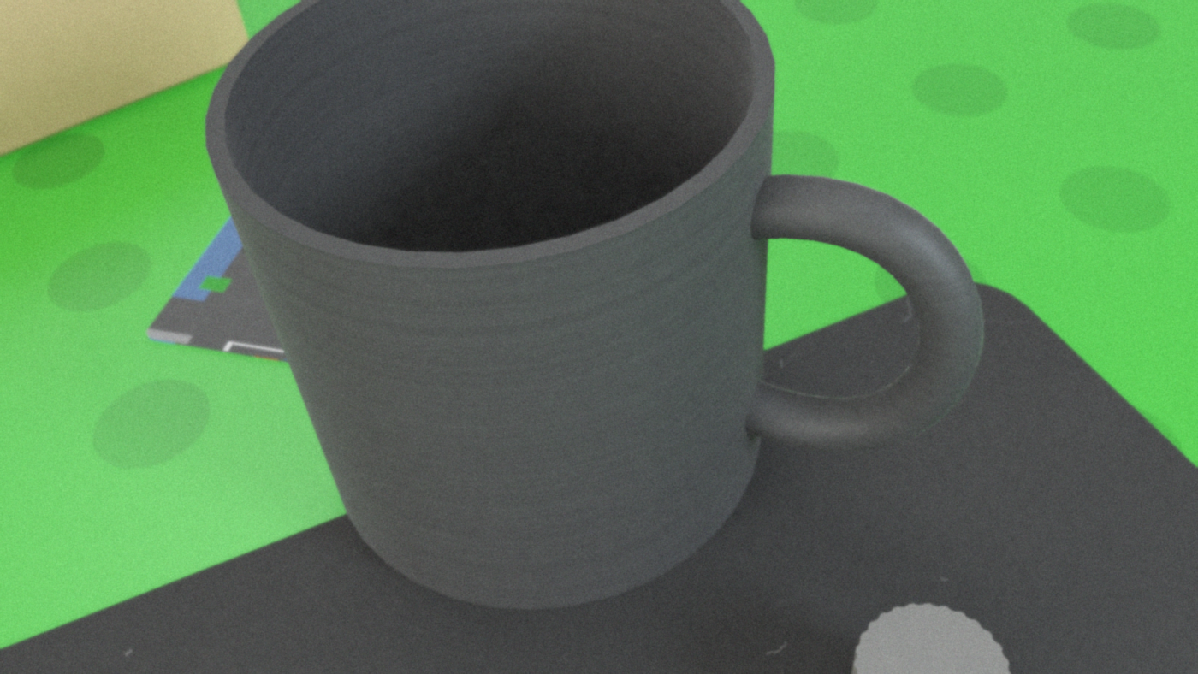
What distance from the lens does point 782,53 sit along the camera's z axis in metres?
0.336

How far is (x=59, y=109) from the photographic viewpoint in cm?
32.8

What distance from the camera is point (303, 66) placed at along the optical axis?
20.7 centimetres

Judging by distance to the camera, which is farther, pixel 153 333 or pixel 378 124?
pixel 153 333

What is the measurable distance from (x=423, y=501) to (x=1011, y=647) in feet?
0.343

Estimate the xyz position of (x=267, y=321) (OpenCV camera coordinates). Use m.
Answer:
(-0.078, -0.004, 0.272)

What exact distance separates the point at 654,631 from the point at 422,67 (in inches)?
4.54

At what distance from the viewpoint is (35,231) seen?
0.996ft

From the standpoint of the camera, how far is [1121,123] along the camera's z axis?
0.302 m

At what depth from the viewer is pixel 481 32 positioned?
225 millimetres

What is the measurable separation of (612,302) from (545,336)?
0.41 inches

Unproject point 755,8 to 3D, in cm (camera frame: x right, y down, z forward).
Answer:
(4.7, -10.0, 35.4)

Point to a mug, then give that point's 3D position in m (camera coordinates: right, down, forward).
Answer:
[561, 349], at (-0.005, 0.002, 0.166)

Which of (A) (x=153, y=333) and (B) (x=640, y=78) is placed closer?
(B) (x=640, y=78)

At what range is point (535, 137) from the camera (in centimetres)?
24.3

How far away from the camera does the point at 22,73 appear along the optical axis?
1.039 ft

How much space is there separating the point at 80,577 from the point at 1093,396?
20.6 centimetres

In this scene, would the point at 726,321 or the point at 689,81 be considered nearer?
the point at 726,321
